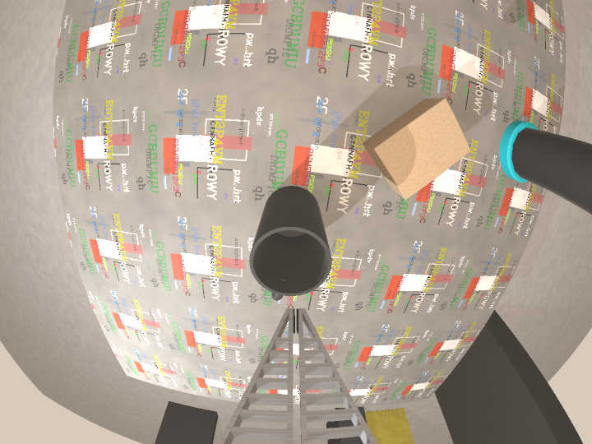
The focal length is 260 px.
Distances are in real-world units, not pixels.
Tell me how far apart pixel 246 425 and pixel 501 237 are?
2.525 metres

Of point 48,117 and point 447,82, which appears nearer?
point 447,82

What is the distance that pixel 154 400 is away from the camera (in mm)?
1744

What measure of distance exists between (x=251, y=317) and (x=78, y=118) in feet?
1.312

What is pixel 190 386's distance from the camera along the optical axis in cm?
48.3

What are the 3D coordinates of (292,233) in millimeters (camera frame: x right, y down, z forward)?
(-5, 14, 321)

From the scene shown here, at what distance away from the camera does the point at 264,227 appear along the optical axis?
0.214 m

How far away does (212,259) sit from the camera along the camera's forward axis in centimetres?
34.1

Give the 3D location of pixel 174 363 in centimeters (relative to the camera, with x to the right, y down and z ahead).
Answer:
(-25.3, 29.4, 44.6)

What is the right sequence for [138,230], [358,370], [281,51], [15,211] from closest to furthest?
[281,51], [138,230], [358,370], [15,211]

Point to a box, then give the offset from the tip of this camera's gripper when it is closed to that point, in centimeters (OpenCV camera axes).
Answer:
(418, 146), offset (12.3, -12.7, 9.1)

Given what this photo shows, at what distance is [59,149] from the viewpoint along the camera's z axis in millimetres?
269

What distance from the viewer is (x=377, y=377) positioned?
46.4 centimetres

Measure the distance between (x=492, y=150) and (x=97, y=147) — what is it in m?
0.545

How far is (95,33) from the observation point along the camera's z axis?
20.8 centimetres

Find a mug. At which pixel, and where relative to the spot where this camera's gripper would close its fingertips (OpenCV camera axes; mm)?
[290, 250], offset (-6, -20, 149)

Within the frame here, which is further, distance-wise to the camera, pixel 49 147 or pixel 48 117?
pixel 49 147

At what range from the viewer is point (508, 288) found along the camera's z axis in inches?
48.28

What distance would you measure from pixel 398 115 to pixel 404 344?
1.284ft
